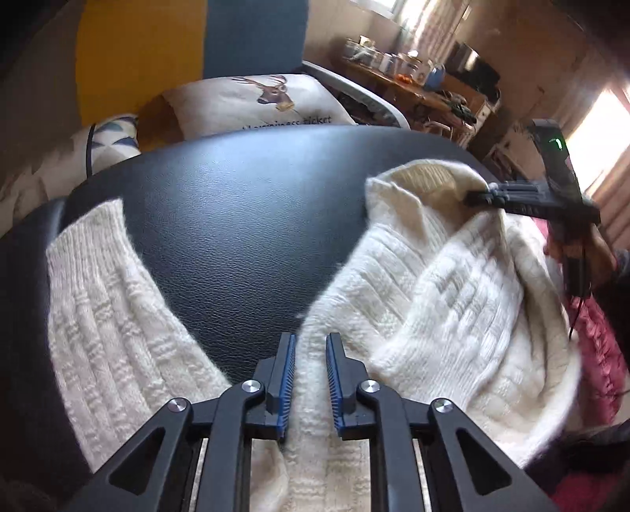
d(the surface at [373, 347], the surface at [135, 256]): 6.7 inches
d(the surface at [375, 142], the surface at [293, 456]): 15.7 inches
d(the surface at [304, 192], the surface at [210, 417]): 7.7 inches
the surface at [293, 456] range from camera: 3.6 inches
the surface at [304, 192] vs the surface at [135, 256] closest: The surface at [135, 256]
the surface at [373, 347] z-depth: 5.2 inches
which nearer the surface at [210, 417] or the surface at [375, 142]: The surface at [210, 417]
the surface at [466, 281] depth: 6.9 inches
